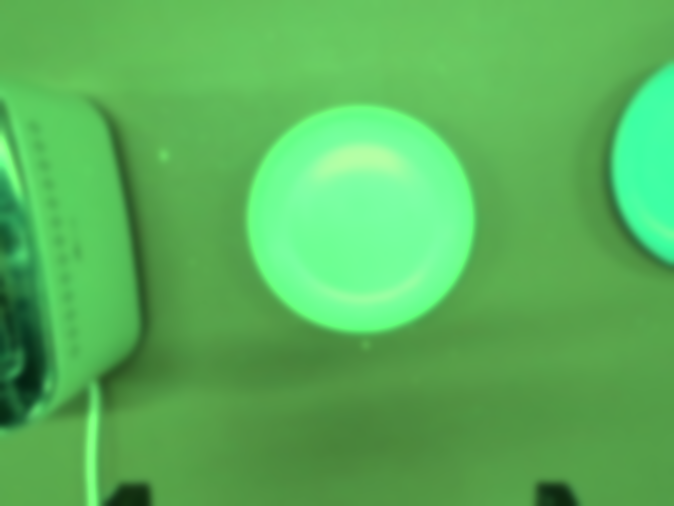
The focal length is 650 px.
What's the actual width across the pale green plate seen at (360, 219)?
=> 19.9 centimeters.
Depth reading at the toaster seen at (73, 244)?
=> 46.8 centimeters.
